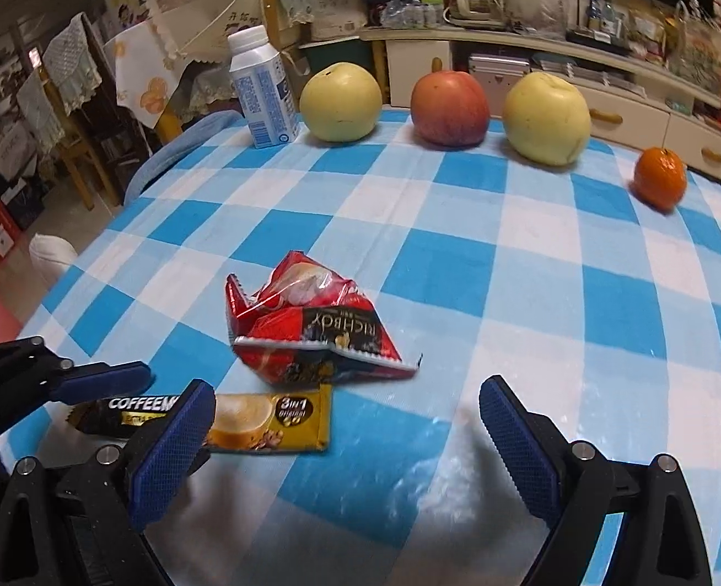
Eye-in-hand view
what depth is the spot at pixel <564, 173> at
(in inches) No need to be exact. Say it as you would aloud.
nine inches
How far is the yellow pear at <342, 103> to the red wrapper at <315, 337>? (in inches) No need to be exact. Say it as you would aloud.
nine inches
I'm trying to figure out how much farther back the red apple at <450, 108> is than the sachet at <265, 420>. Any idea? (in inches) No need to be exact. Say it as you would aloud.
four inches
